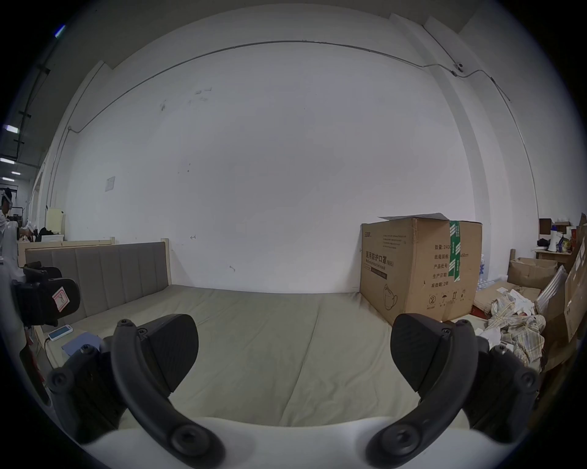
In this image, the depth of the point at (393, 157) is roughly 1156 mm.
The 3D distance between the point at (357, 153) and the point at (252, 96) comes to 1036 mm.
The z-distance from the camera to the point at (367, 375) is 371 mm.
Straight-line distance, the point at (393, 157) to the point at (367, 375): 1429 mm.
Relative to the camera, the point at (357, 153) sits at a depth of 1165 mm.
Straight-line distance, the point at (321, 237) to the point at (293, 84): 1382 mm.
